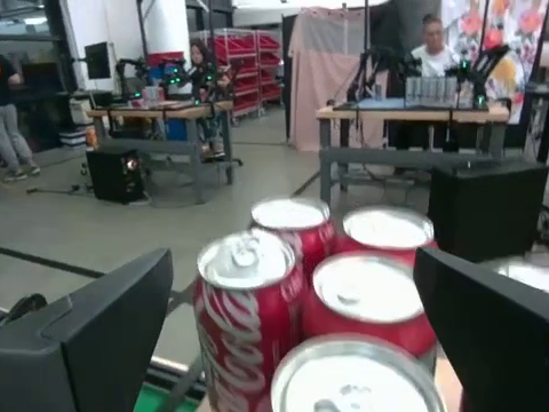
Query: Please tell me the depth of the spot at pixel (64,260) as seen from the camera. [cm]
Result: 241.2 cm.
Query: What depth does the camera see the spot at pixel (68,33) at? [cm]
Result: 449.5 cm.
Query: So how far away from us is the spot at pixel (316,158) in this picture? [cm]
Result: 439.4 cm.
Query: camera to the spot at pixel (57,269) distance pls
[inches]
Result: 90.9 in.
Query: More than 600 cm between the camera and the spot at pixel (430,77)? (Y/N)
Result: N.
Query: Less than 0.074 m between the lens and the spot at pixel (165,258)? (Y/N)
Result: N.
